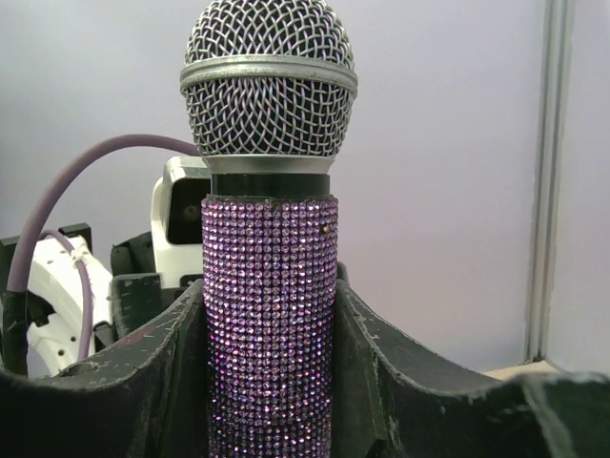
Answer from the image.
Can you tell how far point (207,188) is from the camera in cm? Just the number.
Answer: 20.7
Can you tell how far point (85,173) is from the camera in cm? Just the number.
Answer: 65.6
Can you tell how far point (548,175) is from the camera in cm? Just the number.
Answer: 81.5
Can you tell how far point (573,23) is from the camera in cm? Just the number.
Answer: 74.9
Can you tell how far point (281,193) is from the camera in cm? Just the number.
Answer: 10.8
